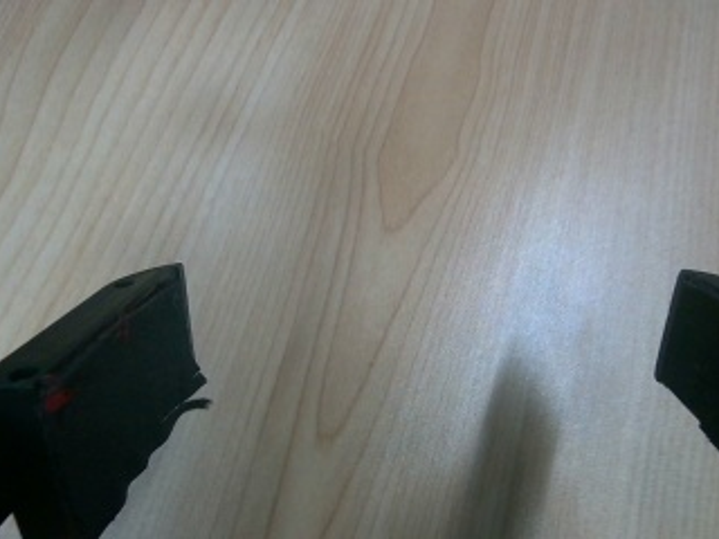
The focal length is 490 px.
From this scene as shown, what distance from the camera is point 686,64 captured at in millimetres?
160

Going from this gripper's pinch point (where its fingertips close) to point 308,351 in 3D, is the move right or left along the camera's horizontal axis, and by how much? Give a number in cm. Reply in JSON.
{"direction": "left", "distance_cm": 2.8}

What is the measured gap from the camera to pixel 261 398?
12.2cm

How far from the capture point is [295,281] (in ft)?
0.435

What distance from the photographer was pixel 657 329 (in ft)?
0.424

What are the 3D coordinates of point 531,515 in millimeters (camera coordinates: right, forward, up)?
(41, 114, -59)

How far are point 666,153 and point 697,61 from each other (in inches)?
1.63

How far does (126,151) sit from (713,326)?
150 mm

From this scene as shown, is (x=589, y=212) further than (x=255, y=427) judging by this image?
Yes

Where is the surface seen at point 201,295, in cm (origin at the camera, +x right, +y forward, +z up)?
(-4.2, 13.1, -0.7)

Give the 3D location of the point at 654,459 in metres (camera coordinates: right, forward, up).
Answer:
(0.074, 0.118, -0.048)

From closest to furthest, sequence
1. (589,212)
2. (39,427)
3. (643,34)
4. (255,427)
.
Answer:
(39,427), (255,427), (589,212), (643,34)

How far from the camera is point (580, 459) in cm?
11.8

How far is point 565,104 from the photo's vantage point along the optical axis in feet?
0.504

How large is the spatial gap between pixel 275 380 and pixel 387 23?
12.2 cm

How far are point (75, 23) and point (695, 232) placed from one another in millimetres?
205

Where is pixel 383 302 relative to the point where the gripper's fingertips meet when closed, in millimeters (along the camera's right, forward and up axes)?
(-8, 19, -2)

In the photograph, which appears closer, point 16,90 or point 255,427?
point 255,427

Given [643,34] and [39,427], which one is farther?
[643,34]

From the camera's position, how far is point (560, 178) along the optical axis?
0.144 meters

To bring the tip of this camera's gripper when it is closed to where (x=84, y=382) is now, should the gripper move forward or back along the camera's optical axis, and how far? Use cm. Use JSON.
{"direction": "back", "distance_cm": 5.4}

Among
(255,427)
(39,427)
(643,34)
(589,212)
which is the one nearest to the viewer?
(39,427)

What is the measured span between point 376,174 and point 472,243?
3.5cm

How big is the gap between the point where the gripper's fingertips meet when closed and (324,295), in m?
0.031

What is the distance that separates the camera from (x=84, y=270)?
0.133 m

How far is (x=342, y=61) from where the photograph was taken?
158 millimetres

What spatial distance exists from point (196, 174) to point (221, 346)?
0.171ft
